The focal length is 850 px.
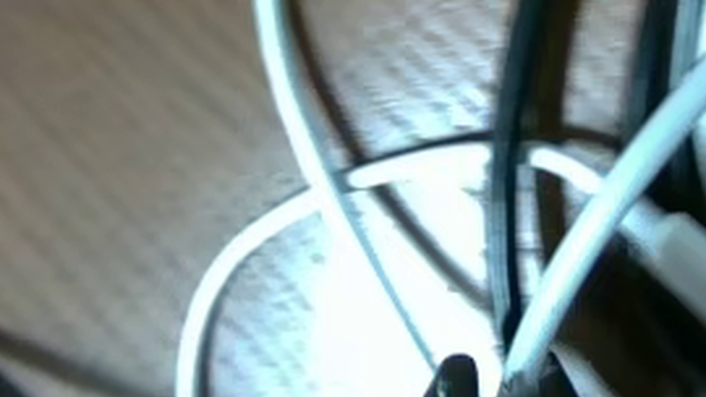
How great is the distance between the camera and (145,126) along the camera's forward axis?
0.132m

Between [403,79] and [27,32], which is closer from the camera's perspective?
[403,79]

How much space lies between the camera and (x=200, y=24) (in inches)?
4.84

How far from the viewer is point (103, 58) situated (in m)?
0.132

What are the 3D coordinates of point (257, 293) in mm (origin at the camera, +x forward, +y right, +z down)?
(130, -13, 14)

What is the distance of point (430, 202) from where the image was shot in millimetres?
113

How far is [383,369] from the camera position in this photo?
123mm

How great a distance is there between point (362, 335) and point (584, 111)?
0.046 meters

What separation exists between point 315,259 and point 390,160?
2.0cm

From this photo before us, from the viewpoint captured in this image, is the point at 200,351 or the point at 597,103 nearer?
the point at 597,103

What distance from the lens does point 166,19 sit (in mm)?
125

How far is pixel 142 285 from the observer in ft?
0.459

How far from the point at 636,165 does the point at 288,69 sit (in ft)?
0.165

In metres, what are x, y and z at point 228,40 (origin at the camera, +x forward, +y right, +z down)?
(0.122, -0.017, -0.022)

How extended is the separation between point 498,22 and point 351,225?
34 millimetres

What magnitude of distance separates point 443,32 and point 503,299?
0.034 metres

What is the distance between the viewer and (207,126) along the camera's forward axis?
0.416 ft

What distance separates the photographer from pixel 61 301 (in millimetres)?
149

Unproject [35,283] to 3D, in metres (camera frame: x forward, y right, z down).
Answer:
(0.150, -0.051, 0.014)
